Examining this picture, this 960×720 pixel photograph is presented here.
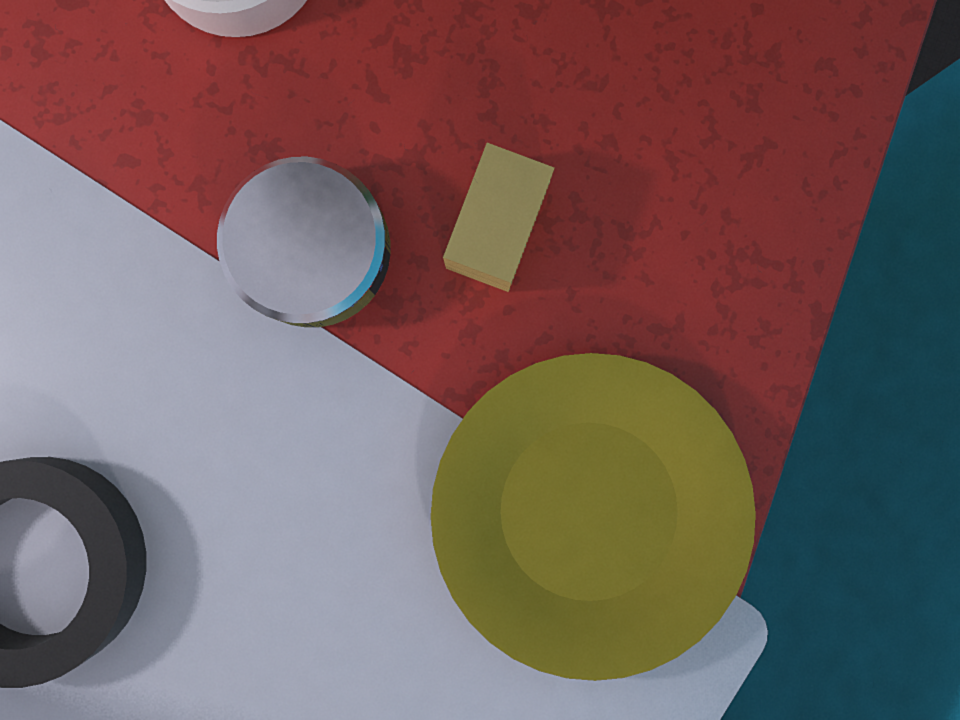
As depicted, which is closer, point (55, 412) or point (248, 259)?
point (248, 259)

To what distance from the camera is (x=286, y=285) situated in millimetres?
393

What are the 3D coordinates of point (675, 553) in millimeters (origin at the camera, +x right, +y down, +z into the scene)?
(104, 103, 417)

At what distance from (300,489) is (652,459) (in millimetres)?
190

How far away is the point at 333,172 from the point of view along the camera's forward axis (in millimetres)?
396

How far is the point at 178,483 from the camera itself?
16.69 inches

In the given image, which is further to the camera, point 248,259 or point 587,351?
point 587,351

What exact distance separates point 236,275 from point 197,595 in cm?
17.3

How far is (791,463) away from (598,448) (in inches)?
23.01

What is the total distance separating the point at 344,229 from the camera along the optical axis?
0.40m

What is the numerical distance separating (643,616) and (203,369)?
0.27 m

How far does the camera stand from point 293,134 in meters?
0.43

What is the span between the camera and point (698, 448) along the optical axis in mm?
413

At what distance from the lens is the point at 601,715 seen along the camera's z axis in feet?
1.38

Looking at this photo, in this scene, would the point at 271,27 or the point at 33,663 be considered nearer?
the point at 33,663

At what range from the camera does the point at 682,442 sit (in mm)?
415

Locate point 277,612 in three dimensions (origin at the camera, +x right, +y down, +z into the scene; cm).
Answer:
(-10.8, 13.5, 42.1)
